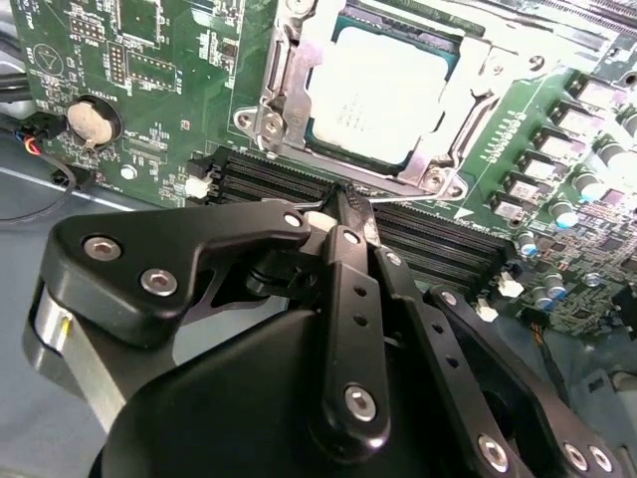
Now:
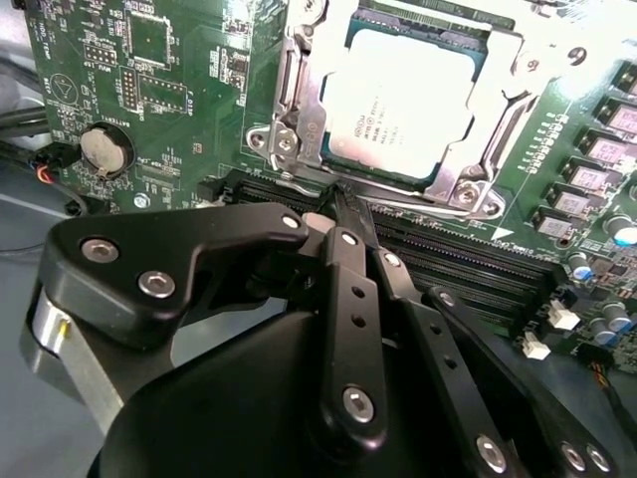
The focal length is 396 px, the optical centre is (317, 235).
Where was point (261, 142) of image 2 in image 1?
[247, 123]
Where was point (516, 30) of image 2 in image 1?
[485, 36]
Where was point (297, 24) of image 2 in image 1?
[286, 16]
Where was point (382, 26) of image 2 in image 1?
[366, 24]
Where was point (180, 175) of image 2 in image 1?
[168, 150]
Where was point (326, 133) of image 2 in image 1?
[311, 119]
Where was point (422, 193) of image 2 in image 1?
[395, 177]
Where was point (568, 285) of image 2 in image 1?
[516, 259]
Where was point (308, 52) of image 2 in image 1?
[296, 42]
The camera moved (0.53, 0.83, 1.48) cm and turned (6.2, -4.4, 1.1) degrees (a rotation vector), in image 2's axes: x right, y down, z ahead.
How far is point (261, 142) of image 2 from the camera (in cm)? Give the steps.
In image 1: (247, 123)
Lens distortion: small
Corrected for the turn = (247, 123) rotated by (-6.2, 4.4, -1.1) degrees = (278, 170)
Parallax in y = 170 - 142 = 28 px
Pixels from centre = 170 - 235 = -65 px
Depth = (focal length * move down - pixels from centre * move ahead) / parallax = (396 * 0.83 - (-65) * 1.48) / 28 = (328.68 - (-96.2)) / 28 = 424.88 / 28 = 15.2 cm
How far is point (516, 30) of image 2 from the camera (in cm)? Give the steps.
In image 1: (485, 36)
Lens distortion: small
Corrected for the turn = (485, 36) rotated by (-6.2, 4.4, -1.1) degrees = (510, 78)
Parallax in y = 78 - 30 = 48 px
Pixels from centre = 78 - 235 = -157 px
Depth = (focal length * move down - pixels from centre * move ahead) / parallax = (396 * 0.83 - (-157) * 1.48) / 48 = (328.68 - (-232.36)) / 48 = 561.04 / 48 = 11.7 cm
